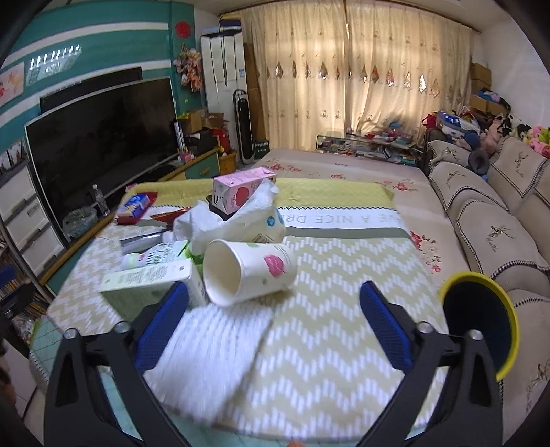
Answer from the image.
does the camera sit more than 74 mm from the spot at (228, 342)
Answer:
yes
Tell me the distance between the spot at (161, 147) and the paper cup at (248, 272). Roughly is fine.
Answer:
2033 mm
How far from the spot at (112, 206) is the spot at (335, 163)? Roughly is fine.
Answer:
2032 mm
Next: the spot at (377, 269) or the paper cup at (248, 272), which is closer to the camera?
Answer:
the paper cup at (248, 272)
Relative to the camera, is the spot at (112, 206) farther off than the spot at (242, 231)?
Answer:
yes
